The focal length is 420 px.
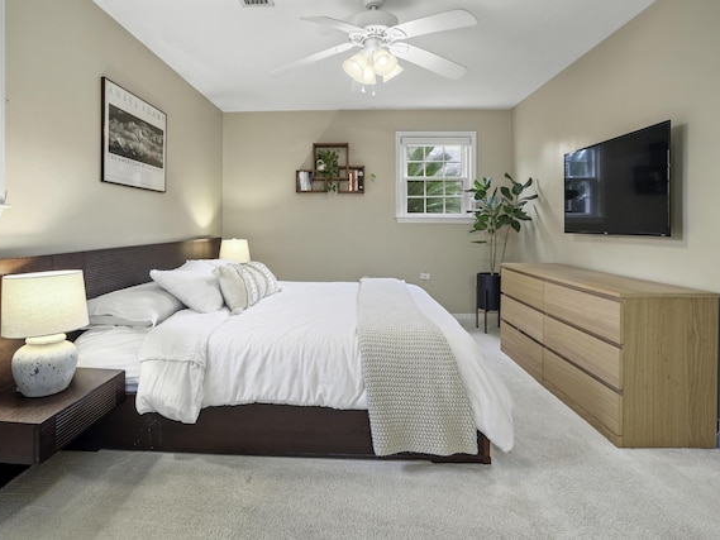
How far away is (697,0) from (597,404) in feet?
7.79

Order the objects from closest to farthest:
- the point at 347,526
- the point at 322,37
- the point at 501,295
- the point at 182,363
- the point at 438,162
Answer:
the point at 347,526
the point at 182,363
the point at 322,37
the point at 501,295
the point at 438,162

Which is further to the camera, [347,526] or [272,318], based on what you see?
[272,318]

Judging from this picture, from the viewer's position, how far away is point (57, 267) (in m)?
2.21

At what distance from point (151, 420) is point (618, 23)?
3.96 meters

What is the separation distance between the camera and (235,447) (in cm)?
217

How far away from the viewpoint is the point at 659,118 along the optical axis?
2768mm

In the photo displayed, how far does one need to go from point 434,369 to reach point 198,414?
3.87 feet

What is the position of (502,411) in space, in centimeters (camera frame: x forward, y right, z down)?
(206, 68, 68)

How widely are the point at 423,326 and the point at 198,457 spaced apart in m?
1.34

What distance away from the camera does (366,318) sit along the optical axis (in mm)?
2385

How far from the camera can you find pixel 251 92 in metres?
4.46

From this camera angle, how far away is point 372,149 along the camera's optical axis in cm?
517

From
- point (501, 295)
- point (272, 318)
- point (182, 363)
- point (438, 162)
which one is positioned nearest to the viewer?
point (182, 363)

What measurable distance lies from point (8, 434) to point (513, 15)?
11.8ft

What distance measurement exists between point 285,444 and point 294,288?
1.73 meters

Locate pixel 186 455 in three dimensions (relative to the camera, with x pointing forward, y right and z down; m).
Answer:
(2.17, -0.90, 0.96)

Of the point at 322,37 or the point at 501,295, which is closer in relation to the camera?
the point at 322,37

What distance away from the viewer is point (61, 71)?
7.77 ft

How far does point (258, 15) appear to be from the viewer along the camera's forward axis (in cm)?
287

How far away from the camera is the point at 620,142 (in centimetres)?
294

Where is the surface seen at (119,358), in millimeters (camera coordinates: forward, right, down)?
(2168, -1253, 461)
